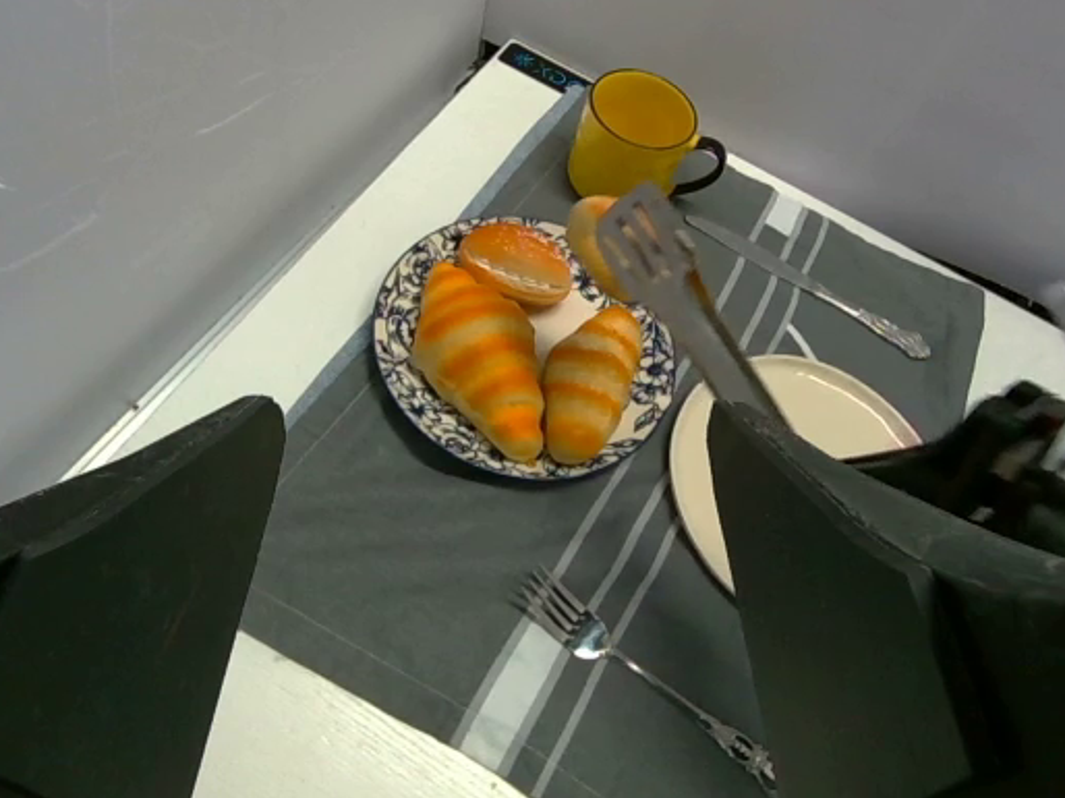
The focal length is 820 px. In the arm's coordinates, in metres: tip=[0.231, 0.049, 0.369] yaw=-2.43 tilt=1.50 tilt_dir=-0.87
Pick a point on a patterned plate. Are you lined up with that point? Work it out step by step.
Patterned plate: at (417, 396)
Going straight down, the gripper lands at: (352, 730)
Gap right in the picture ~ 0.016 m
Gap up in the picture ~ 0.196 m
Picture right, in the arm's axes = (cos(yaw), sin(yaw)) = (cos(-2.43), sin(-2.43)) = (-0.757, -0.653)
Picture up, in the arm's axes = (-sin(yaw), cos(yaw)) = (0.653, -0.757)
Move = gap right * picture right + gap up * picture up = 0.016 * (-0.757, -0.653) + 0.196 * (0.653, -0.757) = (0.116, -0.159) m
Goal = tip + move = (0.231, 0.049) + (0.116, -0.159) = (0.347, -0.110) m
Distance to move = sqrt(0.116**2 + (-0.159)**2) = 0.197 m
Lined up (within 0.02 m)? 0.197 >= 0.02, so no
